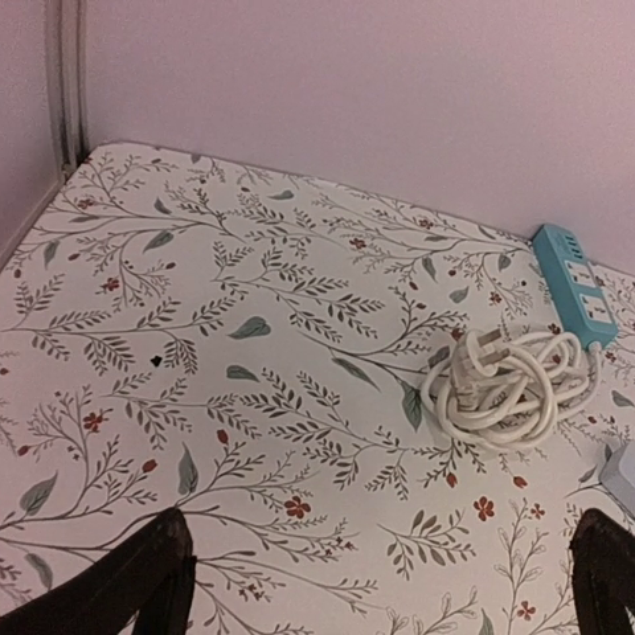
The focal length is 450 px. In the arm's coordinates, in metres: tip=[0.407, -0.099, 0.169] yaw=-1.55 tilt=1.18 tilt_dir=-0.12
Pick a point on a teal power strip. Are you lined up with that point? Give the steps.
Teal power strip: pixel (580, 303)
Going straight down, the gripper lands at: (286, 597)
Offset right in the image ≈ 0.254 m
Offset up in the image ≈ 0.264 m
Image right, in the arm's axes = (cos(yaw), sin(yaw)) = (cos(-1.55), sin(-1.55)) = (0.021, -1.000)
Image up, in the arm's axes = (-sin(yaw), cos(yaw)) = (1.000, 0.021)
Move = offset right × image right + offset up × image up = 0.254 × (0.021, -1.000) + 0.264 × (1.000, 0.021) = (0.269, -0.248) m
Goal = tip + move = (0.407, -0.099) + (0.269, -0.248) = (0.676, -0.347) m
Length of the move = √(0.269² + (-0.248)²) = 0.366 m
Lined up (within 0.02 m)? 0.366 ≥ 0.02, so no
